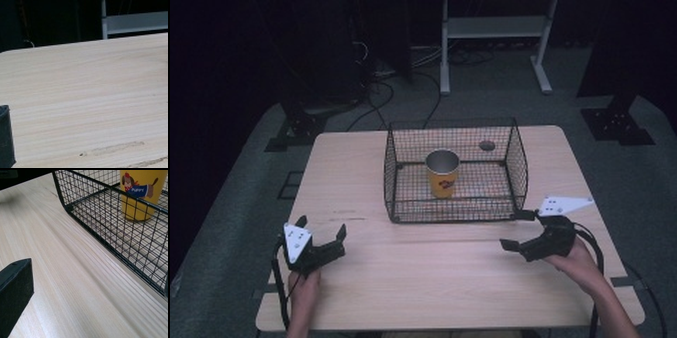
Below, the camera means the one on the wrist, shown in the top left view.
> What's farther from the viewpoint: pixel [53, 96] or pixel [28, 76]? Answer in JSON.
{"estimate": "pixel [28, 76]"}
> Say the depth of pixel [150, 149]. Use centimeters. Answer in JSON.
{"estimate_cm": 20}
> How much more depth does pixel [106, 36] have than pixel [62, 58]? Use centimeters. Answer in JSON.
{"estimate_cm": 153}
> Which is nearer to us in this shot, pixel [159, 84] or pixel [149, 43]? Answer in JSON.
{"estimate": "pixel [159, 84]"}
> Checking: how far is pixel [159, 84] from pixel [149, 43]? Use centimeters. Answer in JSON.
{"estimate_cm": 16}
